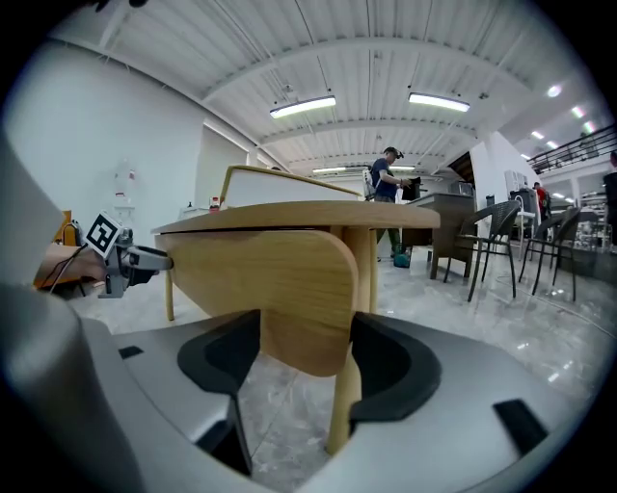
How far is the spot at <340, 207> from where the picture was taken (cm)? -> 8.6 centimetres.
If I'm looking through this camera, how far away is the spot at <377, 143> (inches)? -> 140.8 inches.
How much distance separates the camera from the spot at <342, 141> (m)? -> 3.591 metres.
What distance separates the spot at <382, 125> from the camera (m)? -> 2.484 metres.
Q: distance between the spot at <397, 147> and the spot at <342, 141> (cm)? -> 178.1 centimetres.
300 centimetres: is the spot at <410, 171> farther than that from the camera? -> Yes.
